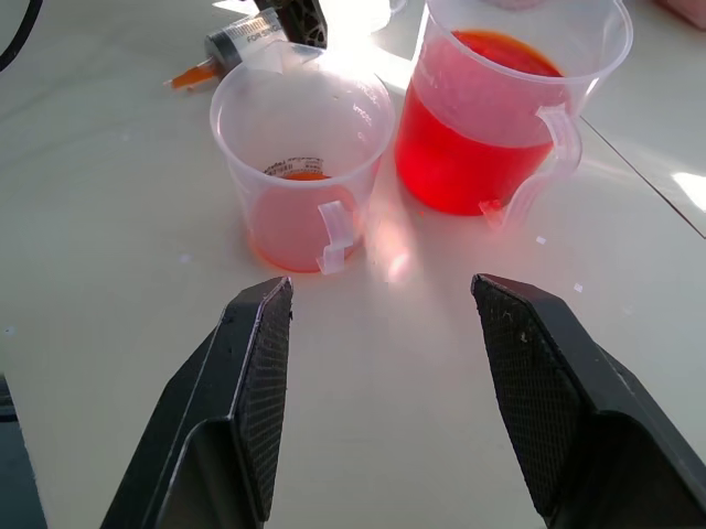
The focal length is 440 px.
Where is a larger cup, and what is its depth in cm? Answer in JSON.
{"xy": [483, 120], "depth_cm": 20.2}
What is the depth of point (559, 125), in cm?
18.4
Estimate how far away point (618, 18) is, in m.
0.21
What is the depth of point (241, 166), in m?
0.17
